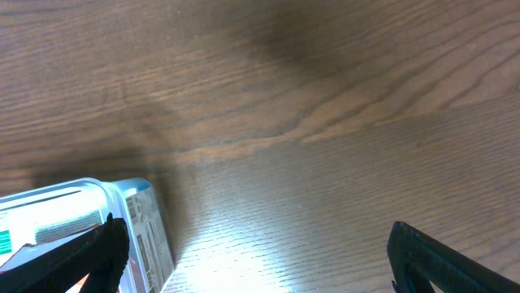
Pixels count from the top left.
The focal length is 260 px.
Does the container at 45,212 lie left or right of the jaws? left
What's the range from the camera to the container at 45,212? Use millimeters. 218
